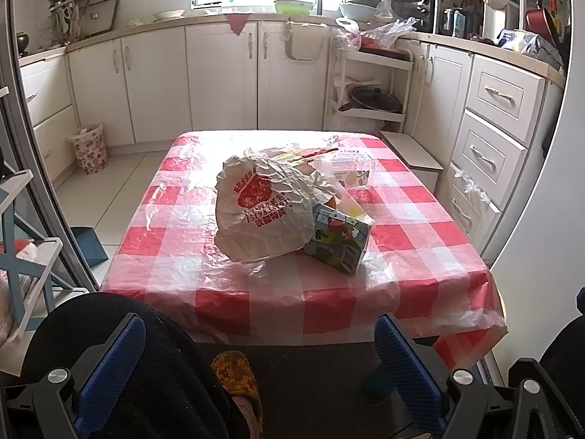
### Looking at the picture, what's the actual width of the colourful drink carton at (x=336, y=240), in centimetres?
6

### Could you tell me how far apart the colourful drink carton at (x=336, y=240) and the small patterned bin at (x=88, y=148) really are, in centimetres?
157

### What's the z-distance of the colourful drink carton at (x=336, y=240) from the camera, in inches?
12

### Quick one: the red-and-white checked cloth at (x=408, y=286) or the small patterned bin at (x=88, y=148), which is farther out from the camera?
small patterned bin

